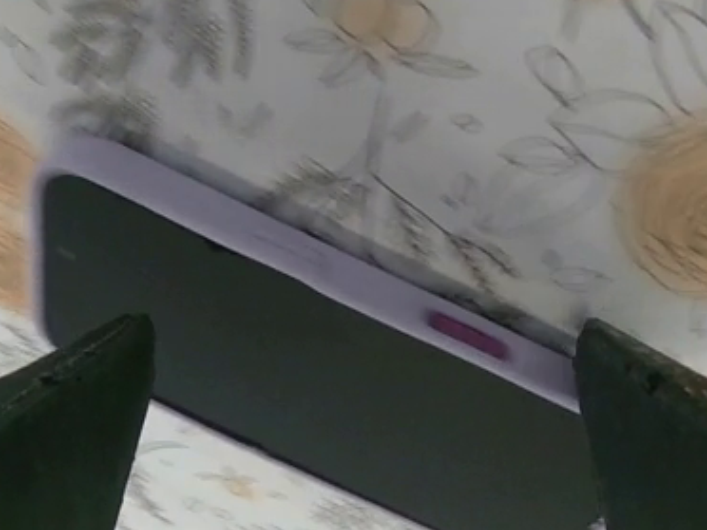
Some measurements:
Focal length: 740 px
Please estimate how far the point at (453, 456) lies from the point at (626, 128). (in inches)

roughly 3.6 in

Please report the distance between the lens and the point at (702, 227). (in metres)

Roughly 0.126 m from the viewpoint.

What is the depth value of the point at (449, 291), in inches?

It's 6.1 in away.

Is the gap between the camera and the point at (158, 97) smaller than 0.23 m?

yes

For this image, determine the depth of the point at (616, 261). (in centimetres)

Around 13.7 cm.

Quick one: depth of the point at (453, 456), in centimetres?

Looks like 17.7 cm.

